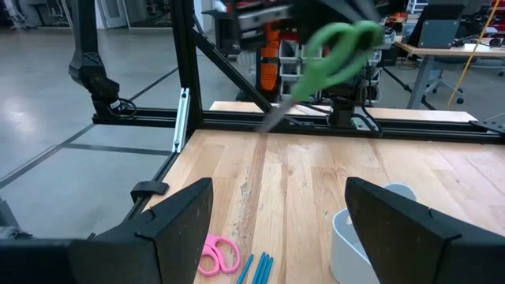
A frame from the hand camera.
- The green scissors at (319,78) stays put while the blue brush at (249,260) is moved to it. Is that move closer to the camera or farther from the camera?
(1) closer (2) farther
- 1
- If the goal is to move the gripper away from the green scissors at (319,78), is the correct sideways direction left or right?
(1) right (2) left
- 2
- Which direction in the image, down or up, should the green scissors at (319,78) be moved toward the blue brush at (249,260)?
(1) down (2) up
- 1
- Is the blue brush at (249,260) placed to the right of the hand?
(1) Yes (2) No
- 2
